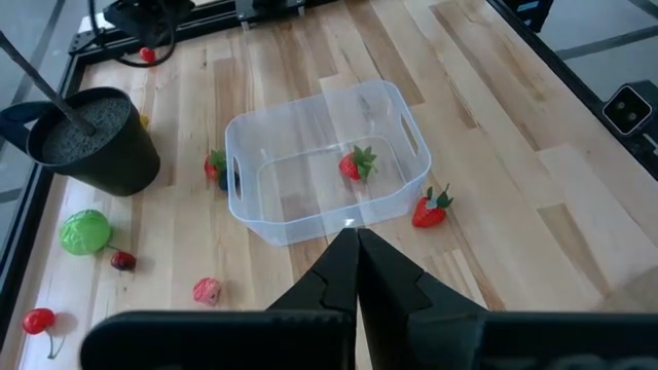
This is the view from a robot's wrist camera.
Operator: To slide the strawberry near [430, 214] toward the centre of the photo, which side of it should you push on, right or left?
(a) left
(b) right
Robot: b
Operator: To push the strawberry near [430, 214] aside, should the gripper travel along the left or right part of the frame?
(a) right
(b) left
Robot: a
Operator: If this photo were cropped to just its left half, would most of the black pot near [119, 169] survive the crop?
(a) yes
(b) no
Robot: a
